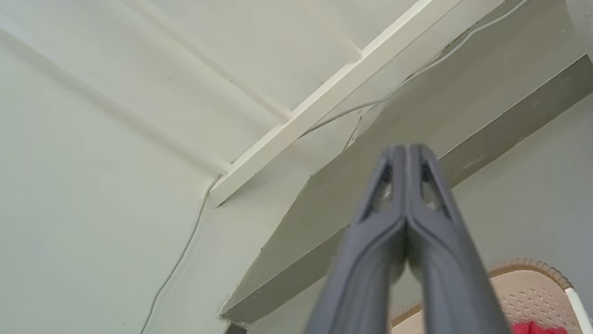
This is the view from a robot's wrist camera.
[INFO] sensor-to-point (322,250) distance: 868 mm
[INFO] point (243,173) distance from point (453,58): 512 mm
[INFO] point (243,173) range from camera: 938 mm
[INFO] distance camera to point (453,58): 843 mm
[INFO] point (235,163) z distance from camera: 948 mm
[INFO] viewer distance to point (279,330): 946 mm
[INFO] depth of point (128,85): 904 mm
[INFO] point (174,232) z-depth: 964 mm
